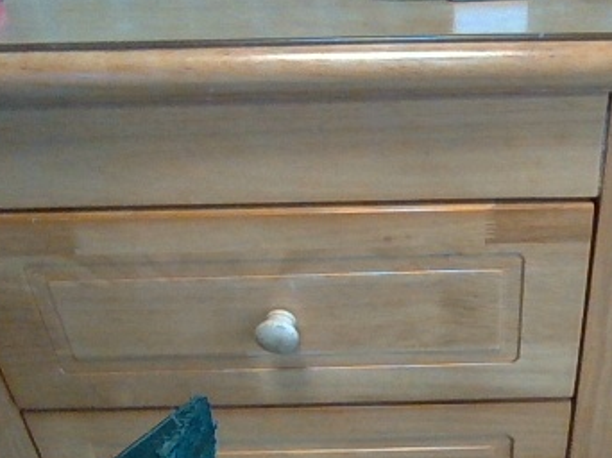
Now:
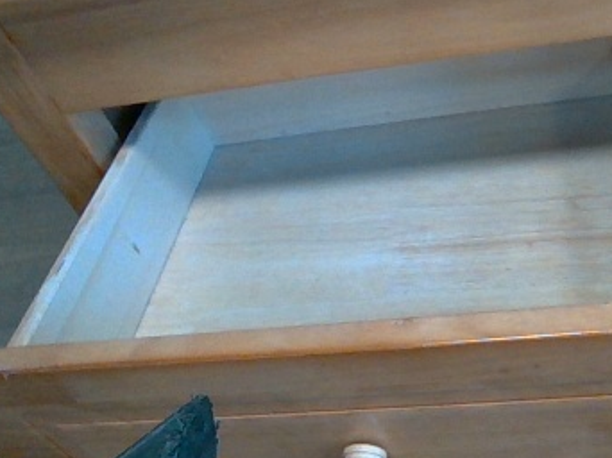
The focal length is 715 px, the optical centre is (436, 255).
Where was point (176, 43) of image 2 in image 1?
[75, 154]
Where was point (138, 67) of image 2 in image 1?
[31, 172]
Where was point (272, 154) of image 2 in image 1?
hidden
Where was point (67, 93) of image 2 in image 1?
out of view
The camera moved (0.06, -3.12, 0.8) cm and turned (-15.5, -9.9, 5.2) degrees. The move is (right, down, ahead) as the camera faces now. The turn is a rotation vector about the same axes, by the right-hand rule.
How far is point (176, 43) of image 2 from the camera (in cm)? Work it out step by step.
In image 1: (75, 154)
Lens distortion: small
Corrected for the turn = (75, 154) rotated by (15.5, 9.9, -5.2) degrees = (184, -12)
Shift in y = -12 - 43 = -55 px
Pixels from centre = -12 - 255 = -267 px
Depth = (focal length × move down - pixels from centre × move ahead) / shift = (715 × (-3.12) - (-267) × 0.8) / (-55) = (-2230.8 - (-213.6)) / (-55) = -2017.2 / (-55) = 36.7 cm
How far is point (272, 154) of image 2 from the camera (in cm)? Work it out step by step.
In image 1: hidden, so can't triangulate
Depth by eye ≈ 53.0 cm
